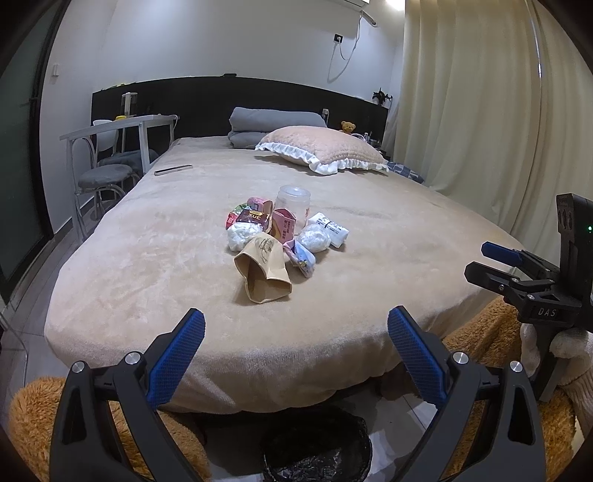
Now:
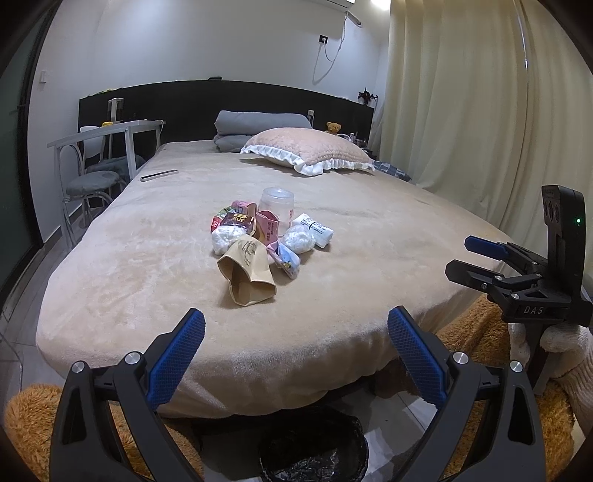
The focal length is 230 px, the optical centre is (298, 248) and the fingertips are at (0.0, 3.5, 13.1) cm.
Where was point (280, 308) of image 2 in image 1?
[294, 307]
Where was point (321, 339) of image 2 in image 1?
[334, 338]
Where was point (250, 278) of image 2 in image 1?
[266, 276]
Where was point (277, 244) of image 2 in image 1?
[293, 242]
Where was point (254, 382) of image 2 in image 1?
[266, 379]
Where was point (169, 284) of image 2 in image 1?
[183, 279]
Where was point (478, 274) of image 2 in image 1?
[496, 277]
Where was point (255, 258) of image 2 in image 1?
[271, 256]
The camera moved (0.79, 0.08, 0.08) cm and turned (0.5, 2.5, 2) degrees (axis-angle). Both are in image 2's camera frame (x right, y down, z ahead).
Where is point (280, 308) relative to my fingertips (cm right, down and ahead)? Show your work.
Match in image 1: (294, 307)
Lens distortion: small
Without the rotation = (294, 307) rotated by (-0.5, -2.5, -2) degrees = (286, 310)
Parallax in x = 286 − 280 = 6 px, too small to triangulate
Depth ≈ 27.4 cm
Right of the camera ≈ -2.2 cm
Down from the camera ≈ 7.4 cm
Offset = (right, down, depth) − fingertips = (-2.2, 7.4, 27.4) − (0.0, 3.5, 13.1) = (-2.2, 3.9, 14.3) cm
Would the fingertips close on that exact spot? no
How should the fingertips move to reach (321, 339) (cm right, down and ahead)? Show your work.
Match in image 1: (334, 338)
Lens distortion: small
Without the rotation = (334, 338) rotated by (-0.5, -2.5, -2) degrees = (327, 339)
Parallax in x = 327 − 321 = 6 px, too small to triangulate
Depth ≈ 25.8 cm
Right of the camera ≈ 2.7 cm
Down from the camera ≈ 10.8 cm
Offset = (right, down, depth) − fingertips = (2.7, 10.8, 25.8) − (0.0, 3.5, 13.1) = (2.7, 7.3, 12.7) cm
Would the fingertips close on that exact spot? no
